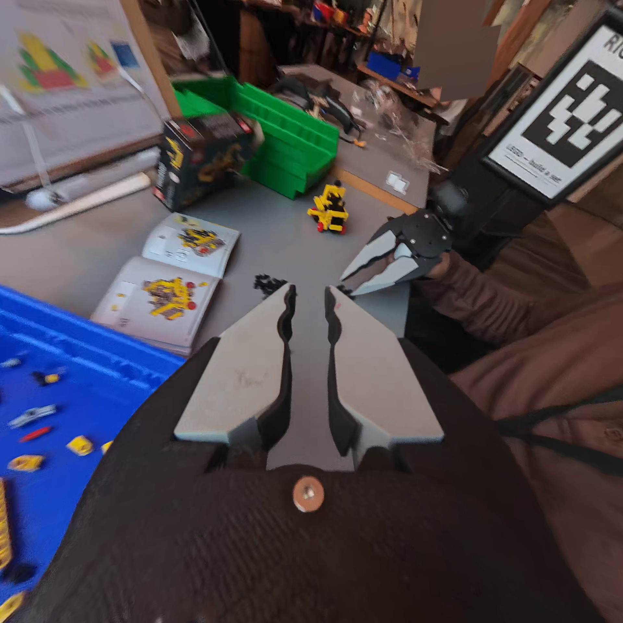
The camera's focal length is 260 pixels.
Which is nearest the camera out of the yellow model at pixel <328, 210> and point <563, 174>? the yellow model at pixel <328, 210>
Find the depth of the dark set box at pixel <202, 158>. 36 cm
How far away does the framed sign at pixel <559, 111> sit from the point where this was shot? 61 cm
